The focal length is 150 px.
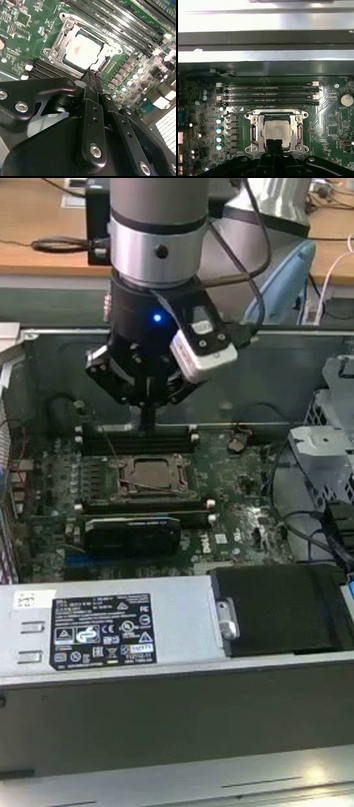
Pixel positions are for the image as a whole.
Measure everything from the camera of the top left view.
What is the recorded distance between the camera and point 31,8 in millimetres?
183

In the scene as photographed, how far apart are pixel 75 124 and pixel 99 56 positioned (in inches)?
5.87

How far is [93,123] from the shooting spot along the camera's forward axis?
0.079m

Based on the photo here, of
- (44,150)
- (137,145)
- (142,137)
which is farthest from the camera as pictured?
(142,137)

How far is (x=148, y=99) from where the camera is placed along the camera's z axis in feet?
0.845

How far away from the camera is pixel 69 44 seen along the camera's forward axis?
0.203 meters

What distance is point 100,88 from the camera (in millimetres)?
136

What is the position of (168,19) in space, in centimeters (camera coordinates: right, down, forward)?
(10.4, -8.8, 19.1)

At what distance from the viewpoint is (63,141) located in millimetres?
68

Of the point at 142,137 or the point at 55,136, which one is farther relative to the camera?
the point at 142,137

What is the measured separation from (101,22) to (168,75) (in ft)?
0.459

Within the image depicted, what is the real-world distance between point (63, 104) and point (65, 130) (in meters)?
0.035

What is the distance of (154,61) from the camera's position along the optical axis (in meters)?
0.229

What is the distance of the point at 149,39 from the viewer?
208 millimetres

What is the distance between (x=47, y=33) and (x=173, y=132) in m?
0.231

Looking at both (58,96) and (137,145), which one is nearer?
(137,145)

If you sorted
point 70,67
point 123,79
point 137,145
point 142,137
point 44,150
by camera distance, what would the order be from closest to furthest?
point 44,150 → point 137,145 → point 142,137 → point 70,67 → point 123,79

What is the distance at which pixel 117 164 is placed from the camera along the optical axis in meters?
0.069

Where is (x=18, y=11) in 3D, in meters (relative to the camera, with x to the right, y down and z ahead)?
(-0.092, -0.101, 0.185)

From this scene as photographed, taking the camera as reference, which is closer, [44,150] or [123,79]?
[44,150]

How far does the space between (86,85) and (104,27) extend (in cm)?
10.7

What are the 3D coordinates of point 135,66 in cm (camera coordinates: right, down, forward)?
(7.5, -3.4, 23.3)

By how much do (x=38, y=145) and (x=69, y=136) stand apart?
1.7cm
